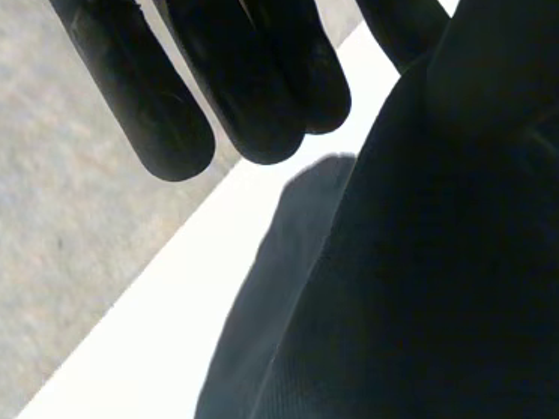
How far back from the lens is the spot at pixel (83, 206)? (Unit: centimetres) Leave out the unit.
74.0
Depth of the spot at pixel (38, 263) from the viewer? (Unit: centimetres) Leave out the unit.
72.9
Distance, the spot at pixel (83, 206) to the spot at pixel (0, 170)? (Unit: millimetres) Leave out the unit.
99
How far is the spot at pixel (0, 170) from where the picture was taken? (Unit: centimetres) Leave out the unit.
69.9
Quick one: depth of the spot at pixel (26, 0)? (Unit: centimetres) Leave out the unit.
68.2
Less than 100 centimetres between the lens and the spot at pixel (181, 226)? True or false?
true
